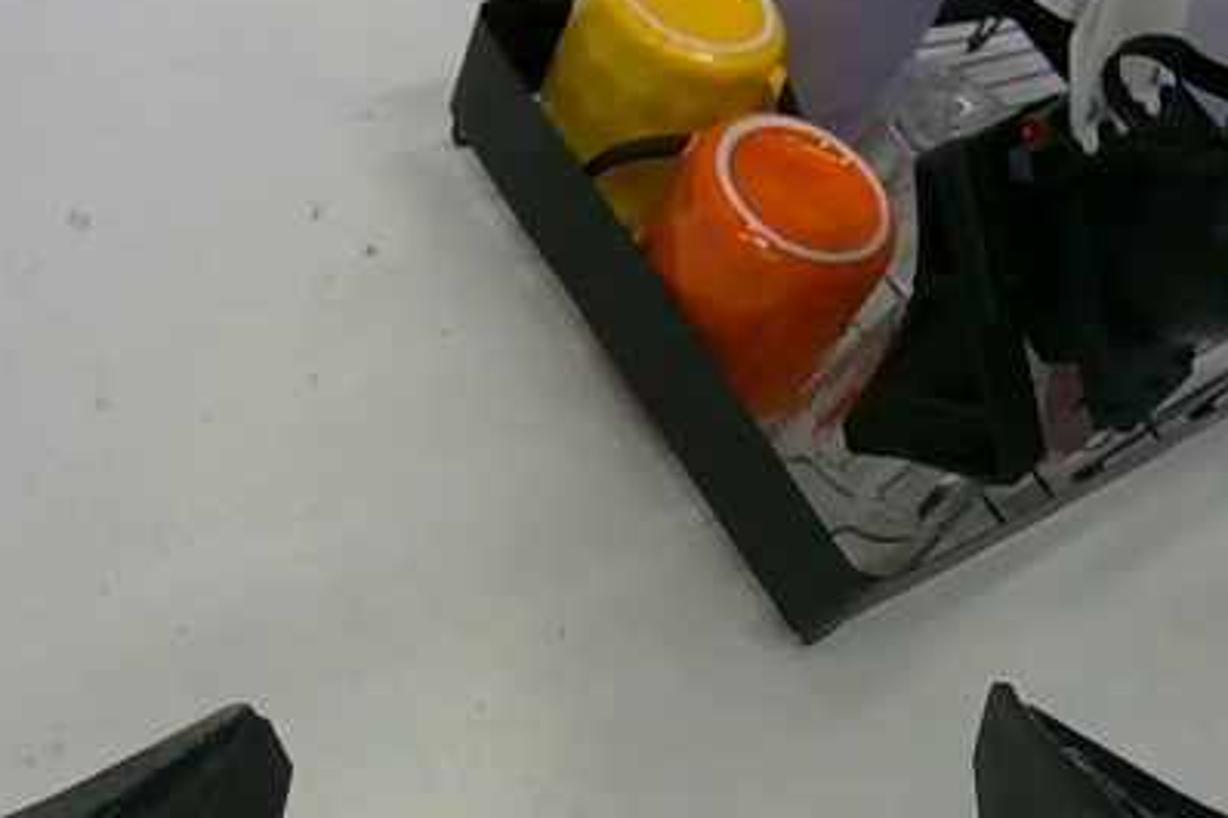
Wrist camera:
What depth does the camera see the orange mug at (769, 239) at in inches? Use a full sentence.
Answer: The estimated depth of the orange mug at (769, 239) from the camera is 16.4 in.
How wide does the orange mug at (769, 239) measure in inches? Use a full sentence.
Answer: The orange mug at (769, 239) is roughly 3.1 in across.
